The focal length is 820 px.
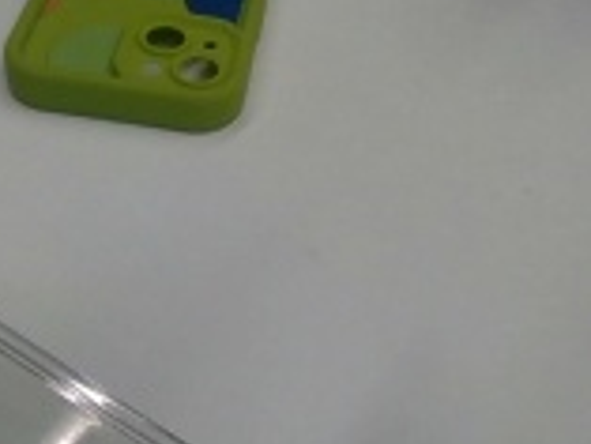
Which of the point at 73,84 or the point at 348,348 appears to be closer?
the point at 348,348

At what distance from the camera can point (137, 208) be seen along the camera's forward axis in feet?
0.749

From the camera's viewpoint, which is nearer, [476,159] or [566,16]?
[476,159]

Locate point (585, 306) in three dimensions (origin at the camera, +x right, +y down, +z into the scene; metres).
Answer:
(0.079, 0.024, 0.228)

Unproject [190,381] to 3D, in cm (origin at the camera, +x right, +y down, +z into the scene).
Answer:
(-2.6, 3.9, 19.4)

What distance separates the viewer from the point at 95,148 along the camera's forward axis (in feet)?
0.793

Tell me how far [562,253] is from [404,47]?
0.097 metres

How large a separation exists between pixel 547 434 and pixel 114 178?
0.135 meters

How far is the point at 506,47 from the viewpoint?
11.92 inches

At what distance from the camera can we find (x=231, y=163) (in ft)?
0.805

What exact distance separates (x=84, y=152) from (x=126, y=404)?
0.086 meters

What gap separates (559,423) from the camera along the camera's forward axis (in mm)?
202

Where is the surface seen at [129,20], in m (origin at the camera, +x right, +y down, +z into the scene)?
(-0.054, -0.064, 0.266)

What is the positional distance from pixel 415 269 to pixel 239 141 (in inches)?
2.65

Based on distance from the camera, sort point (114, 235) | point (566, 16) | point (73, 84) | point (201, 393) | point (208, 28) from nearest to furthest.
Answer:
point (201, 393)
point (114, 235)
point (73, 84)
point (208, 28)
point (566, 16)

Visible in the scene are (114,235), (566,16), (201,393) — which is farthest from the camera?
(566,16)

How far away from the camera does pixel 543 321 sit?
0.730 ft

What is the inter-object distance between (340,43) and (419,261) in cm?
9.7

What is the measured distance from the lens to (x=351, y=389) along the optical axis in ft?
0.655

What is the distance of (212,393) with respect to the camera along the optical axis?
0.193 metres

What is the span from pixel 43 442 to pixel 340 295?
8.5cm

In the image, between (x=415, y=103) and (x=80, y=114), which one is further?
(x=415, y=103)

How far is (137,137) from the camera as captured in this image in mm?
247
